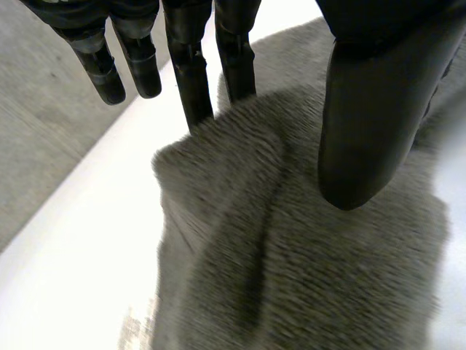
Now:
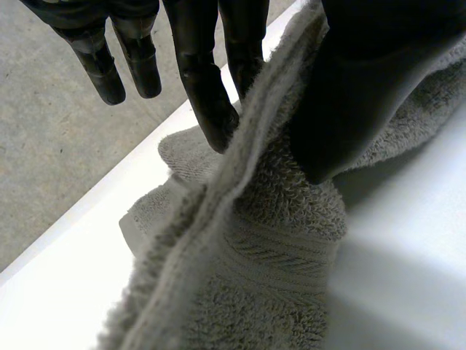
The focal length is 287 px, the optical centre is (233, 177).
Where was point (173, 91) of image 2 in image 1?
[91, 122]
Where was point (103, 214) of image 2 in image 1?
[21, 291]
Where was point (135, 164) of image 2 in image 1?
[56, 217]
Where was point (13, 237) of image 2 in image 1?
out of view
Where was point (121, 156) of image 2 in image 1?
[38, 205]
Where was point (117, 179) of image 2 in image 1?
[36, 239]
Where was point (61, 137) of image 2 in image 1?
out of view
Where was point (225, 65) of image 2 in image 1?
hidden
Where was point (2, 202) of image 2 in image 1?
out of view
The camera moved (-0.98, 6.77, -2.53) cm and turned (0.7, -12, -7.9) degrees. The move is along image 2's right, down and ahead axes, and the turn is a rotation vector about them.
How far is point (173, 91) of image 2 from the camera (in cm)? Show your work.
Match in image 1: (91, 122)
Lens distortion: small
With the camera's turn undone = (91, 122) rotated by (-0.7, 12, 7.9) degrees = (168, 116)
Shift in y = 116 - 91 = 25 px
Pixels from centre = 116 - 177 = -61 px
Depth = (focal length * move down - pixels from centre * move ahead) / shift = (287 * 6.77 - (-61) * (-2.53)) / 25 = (1942.99 - 154.33) / 25 = 1788.66 / 25 = 71.5 cm
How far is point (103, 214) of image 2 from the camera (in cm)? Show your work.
Match in image 1: (21, 291)
Lens distortion: small
With the camera's turn undone = (21, 291) rotated by (-0.7, 12, 7.9) degrees = (90, 258)
Shift in y = 258 - 214 = 44 px
Pixels from centre = 258 - 177 = 81 px
Depth = (focal length * move down - pixels from centre * move ahead) / shift = (287 * 6.77 - 81 * (-2.53)) / 44 = (1942.99 - (-204.93)) / 44 = 2147.92 / 44 = 48.8 cm
